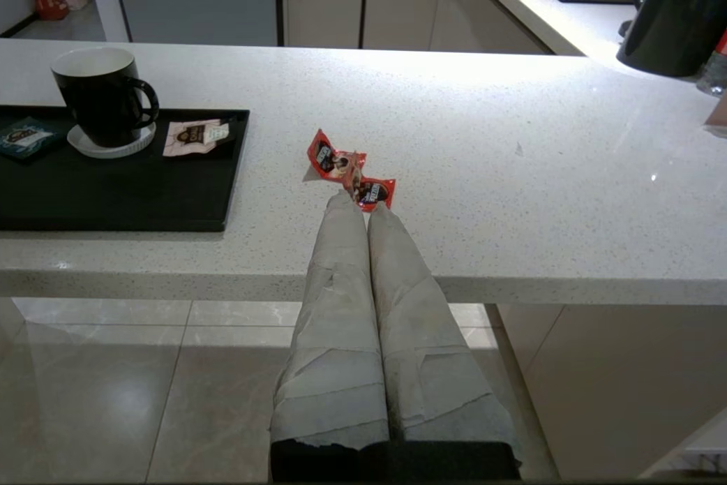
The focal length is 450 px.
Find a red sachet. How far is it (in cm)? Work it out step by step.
Position in the image: (333, 161)
Opposite edges: (309, 147), (351, 169)
Size in the image = sqrt((351 - 309)^2 + (169 - 147)^2) = 47 px
True size: about 5.6 cm
Distance from the camera = focal length * true size / size in the image = 450 * 5.6 / 47 = 53.6 cm
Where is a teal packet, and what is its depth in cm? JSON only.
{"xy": [28, 137], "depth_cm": 55.5}
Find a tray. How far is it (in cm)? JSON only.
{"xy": [65, 190], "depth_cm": 48.4}
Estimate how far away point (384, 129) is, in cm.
60.7
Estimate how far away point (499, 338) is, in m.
1.521
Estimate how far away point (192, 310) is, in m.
1.513
